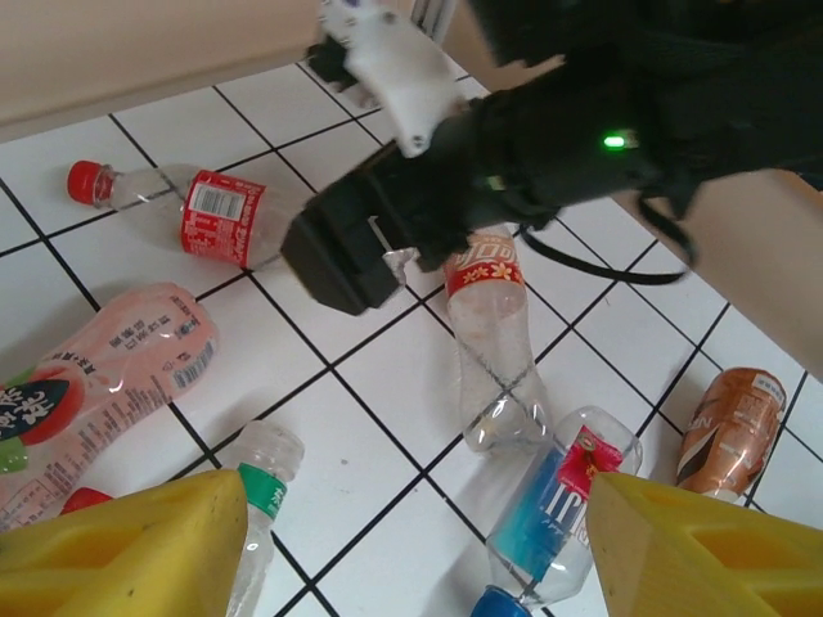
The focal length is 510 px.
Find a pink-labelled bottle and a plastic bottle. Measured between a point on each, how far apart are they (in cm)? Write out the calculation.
Pink-labelled bottle: pixel (147, 347), depth ≈ 28.4 cm
Plastic bottle: pixel (266, 455), depth ≈ 28.5 cm
Offset in the image plane ≈ 9.1 cm
Depth offset = 28.5 - 28.4 = 0.1 cm
Distance = sqrt(offset in the image plane^2 + depth offset^2) = sqrt(9.1^2 + 0.1^2) = 9.1 cm
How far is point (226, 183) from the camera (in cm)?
35.3
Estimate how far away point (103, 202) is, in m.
0.372
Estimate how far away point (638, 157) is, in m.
0.174
